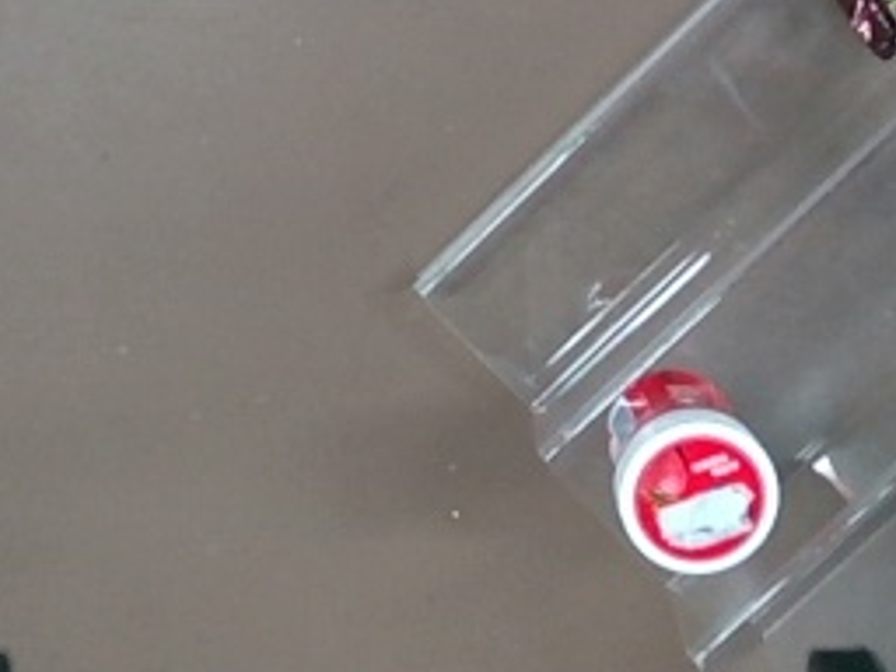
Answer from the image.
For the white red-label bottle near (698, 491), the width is 4.9 cm.
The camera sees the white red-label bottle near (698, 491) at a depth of 42.9 cm.
